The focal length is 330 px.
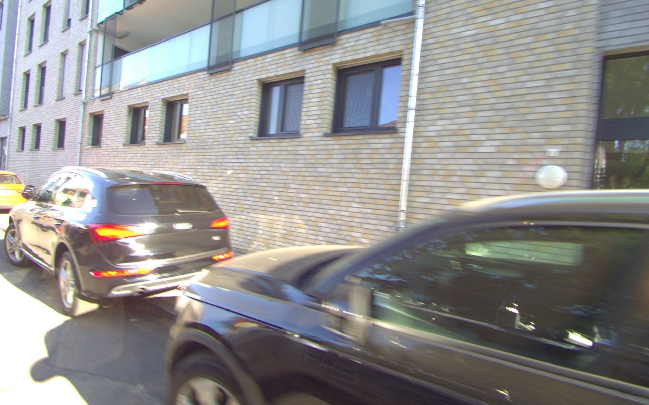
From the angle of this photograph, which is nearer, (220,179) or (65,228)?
(65,228)

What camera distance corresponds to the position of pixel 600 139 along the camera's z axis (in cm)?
399

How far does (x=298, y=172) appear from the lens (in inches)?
255

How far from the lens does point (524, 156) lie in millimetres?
4284

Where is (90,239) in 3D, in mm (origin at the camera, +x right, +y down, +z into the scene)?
(-2435, 274, 3451)

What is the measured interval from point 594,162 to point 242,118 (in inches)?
251

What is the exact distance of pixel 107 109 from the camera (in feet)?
38.2

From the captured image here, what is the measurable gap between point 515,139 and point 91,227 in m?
5.10

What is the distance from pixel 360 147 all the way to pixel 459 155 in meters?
1.63

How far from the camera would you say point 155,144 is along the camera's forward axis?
9706 mm

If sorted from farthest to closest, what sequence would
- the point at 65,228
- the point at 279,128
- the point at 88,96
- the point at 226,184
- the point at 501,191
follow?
the point at 88,96, the point at 226,184, the point at 279,128, the point at 501,191, the point at 65,228

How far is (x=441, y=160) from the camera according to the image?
489 centimetres

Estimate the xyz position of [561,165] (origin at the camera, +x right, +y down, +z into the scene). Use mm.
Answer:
(2879, -545, 4081)

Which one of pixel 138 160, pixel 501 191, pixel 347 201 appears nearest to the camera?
pixel 501 191

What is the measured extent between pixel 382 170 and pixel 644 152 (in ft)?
13.2

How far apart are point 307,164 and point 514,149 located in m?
3.44

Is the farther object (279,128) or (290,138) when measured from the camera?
(279,128)

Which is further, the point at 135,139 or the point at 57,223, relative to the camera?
the point at 135,139

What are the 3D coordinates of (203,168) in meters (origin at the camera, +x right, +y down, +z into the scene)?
(-3.06, -1.04, 8.32)

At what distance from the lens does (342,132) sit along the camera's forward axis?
6.22m

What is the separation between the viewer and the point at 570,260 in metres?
1.02

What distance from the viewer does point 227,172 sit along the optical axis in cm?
776

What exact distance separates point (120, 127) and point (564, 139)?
12096 millimetres
